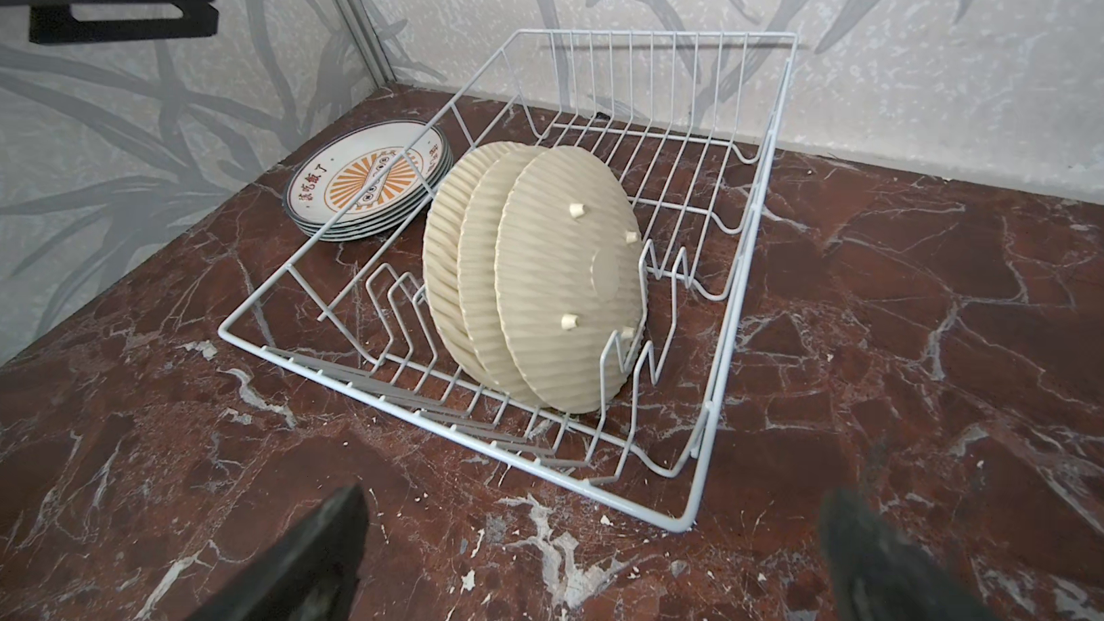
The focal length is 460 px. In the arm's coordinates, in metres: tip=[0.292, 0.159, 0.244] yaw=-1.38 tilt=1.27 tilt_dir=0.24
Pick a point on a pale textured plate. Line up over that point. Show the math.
Pale textured plate: at (568, 272)
Where the gripper would land: below the picture
Gap right in the picture: about -0.034 m
Gap up in the picture: about 0.175 m
Picture right, in the arm's axes = (cos(yaw), sin(yaw)) = (cos(-1.38), sin(-1.38)) = (0.190, -0.982)
Picture up, in the arm's axes = (-sin(yaw), cos(yaw)) = (0.982, 0.190)
Move = gap right * picture right + gap up * picture up = -0.034 * (0.190, -0.982) + 0.175 * (0.982, 0.190) = (0.165, 0.067) m
Target = tip + move = (0.292, 0.159) + (0.165, 0.067) = (0.457, 0.226) m
Length of the move = sqrt(0.165^2 + 0.067^2) = 0.178 m
Lined up before moving (within 0.02 m)? 0.178 >= 0.02, so no
